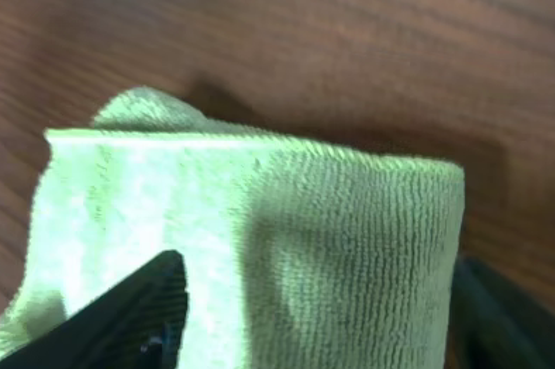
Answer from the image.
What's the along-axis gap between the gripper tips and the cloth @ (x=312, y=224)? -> approximately 0.024 metres
